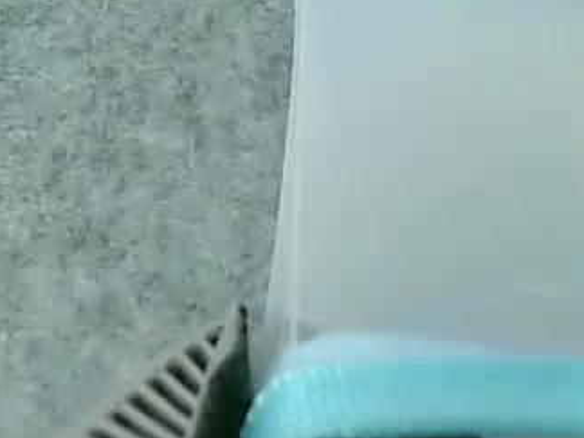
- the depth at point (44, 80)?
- About 23.5 centimetres.
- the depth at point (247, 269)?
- About 20.3 centimetres.
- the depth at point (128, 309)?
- About 20.2 centimetres.
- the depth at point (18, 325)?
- About 20.4 centimetres.
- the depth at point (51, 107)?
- About 23.0 centimetres.
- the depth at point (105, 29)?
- About 24.0 centimetres.
